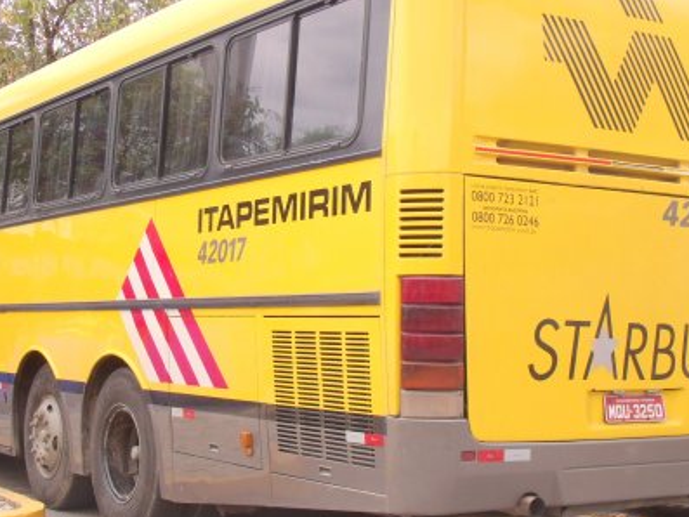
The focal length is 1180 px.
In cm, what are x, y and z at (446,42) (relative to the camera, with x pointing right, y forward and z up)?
(48, 555, 101)

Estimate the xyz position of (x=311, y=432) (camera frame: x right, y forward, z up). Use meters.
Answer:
(-0.17, 5.96, -0.88)

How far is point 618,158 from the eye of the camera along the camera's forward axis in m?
6.12

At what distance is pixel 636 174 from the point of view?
243 inches

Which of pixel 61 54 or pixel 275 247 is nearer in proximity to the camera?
pixel 275 247

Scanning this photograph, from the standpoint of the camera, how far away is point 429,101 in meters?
5.50

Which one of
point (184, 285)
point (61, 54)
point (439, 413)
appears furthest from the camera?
point (61, 54)

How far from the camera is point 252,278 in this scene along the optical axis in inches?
253

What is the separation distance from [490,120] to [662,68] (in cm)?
128

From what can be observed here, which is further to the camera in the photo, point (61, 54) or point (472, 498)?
point (61, 54)

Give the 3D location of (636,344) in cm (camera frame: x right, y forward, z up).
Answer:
(147, 599, -43)

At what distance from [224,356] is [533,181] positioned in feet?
6.75

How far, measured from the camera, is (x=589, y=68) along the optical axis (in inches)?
239

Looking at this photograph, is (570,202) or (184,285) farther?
(184,285)

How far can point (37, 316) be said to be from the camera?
9.13 meters

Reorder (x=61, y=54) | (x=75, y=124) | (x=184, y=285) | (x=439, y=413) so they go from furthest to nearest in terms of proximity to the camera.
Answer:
1. (x=61, y=54)
2. (x=75, y=124)
3. (x=184, y=285)
4. (x=439, y=413)

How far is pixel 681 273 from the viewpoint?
6214 mm

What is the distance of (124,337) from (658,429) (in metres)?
3.52

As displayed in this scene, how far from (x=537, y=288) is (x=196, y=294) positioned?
219cm

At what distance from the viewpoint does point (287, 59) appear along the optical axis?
642cm

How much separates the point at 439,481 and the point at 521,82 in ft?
6.46

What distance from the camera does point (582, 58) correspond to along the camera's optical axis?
6.04m

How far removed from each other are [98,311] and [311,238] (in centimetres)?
265
